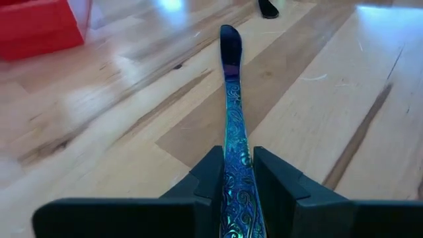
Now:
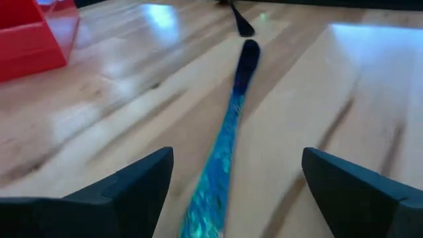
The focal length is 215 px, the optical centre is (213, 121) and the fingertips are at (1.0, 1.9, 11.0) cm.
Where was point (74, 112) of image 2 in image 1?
[94, 92]
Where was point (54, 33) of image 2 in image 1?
[72, 8]
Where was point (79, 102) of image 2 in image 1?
[99, 82]
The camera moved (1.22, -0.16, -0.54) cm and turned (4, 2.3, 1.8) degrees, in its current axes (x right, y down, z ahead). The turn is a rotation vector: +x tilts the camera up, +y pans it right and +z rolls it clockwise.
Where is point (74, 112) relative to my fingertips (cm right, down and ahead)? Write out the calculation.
Same point in image 1: (94, 92)
Lens distortion: small
With the camera's turn undone = (94, 92) rotated by (-4, -2.3, -1.8) degrees = (83, 111)
Shift in x = 83 − 74 = 9 px, too small to triangulate
Depth ≈ 20.0 cm
Right of the camera ≈ -13.1 cm
Down from the camera ≈ -0.8 cm
Offset = (right, down, depth) − fingertips = (-13.1, -0.8, 20.0) − (1.0, 1.9, 11.0) = (-14.1, -2.7, 9.0) cm
Between the fingers? no
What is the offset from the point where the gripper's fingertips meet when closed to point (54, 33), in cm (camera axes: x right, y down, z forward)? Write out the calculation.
Same point in image 1: (72, 8)
Lens distortion: small
With the camera's turn undone = (72, 8) rotated by (-4, -2.3, -1.8) degrees = (61, 28)
Shift in x = 61 − 54 = 7 px, too small to triangulate
Depth ≈ 23.6 cm
Right of the camera ≈ -17.7 cm
Down from the camera ≈ -9.8 cm
Offset = (right, down, depth) − fingertips = (-17.7, -9.8, 23.6) − (1.0, 1.9, 11.0) = (-18.7, -11.7, 12.6) cm
Between the fingers? no
